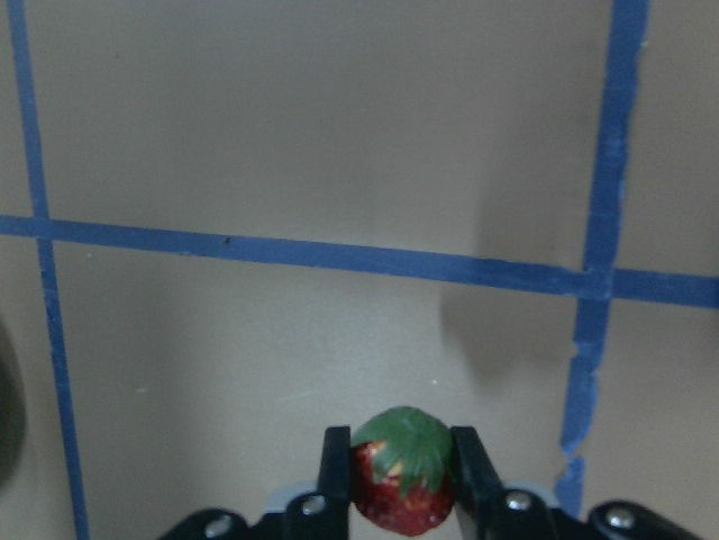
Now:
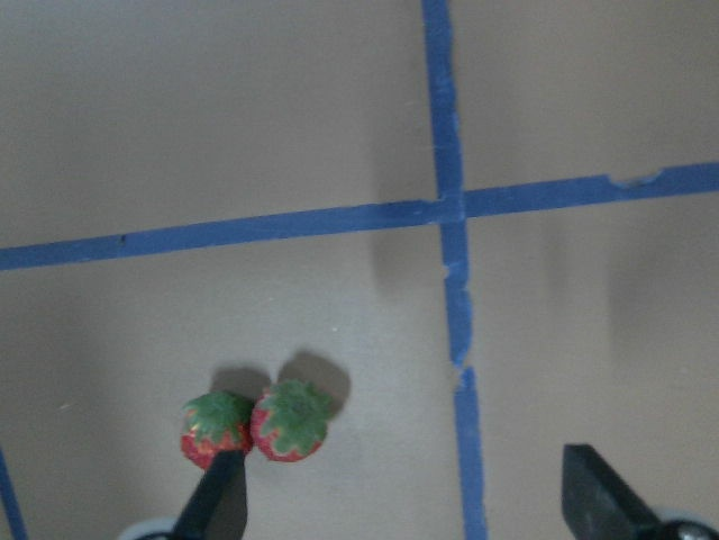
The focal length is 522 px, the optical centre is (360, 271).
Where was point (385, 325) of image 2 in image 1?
[491, 391]
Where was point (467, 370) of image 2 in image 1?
[577, 460]
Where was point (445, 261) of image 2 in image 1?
[576, 339]
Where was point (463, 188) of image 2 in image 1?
[615, 265]
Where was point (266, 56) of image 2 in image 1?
[420, 80]
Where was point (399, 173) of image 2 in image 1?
[543, 234]
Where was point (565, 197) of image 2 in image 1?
out of view
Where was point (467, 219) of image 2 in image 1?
[612, 300]
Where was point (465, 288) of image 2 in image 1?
[594, 373]
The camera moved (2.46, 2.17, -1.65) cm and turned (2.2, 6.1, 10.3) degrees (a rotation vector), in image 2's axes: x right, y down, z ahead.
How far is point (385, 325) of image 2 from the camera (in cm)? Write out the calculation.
Match in image 1: (491, 391)
Lens distortion: small
With the camera's turn undone = (491, 391) rotated by (-2.2, -6.1, -10.3) degrees = (455, 389)
Shift in x = 455 - 385 = 70 px
Pixels from centre = 455 - 360 = 95 px
Depth = (focal length * move right - pixels from centre * move ahead) / shift = (522 * 2.46 - 95 * (-1.65)) / 70 = (1284.12 - (-156.75)) / 70 = 1440.87 / 70 = 20.6 cm
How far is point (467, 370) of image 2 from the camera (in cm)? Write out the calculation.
Match in image 1: (577, 460)
Lens distortion: small
With the camera's turn undone = (577, 460) rotated by (-2.2, -6.1, -10.3) degrees = (548, 439)
Shift in x = 548 - 467 = 81 px
Pixels from centre = 548 - 360 = 188 px
Depth = (focal length * move right - pixels from centre * move ahead) / shift = (522 * 2.46 - 188 * (-1.65)) / 81 = (1284.12 - (-310.2)) / 81 = 1594.32 / 81 = 19.7 cm
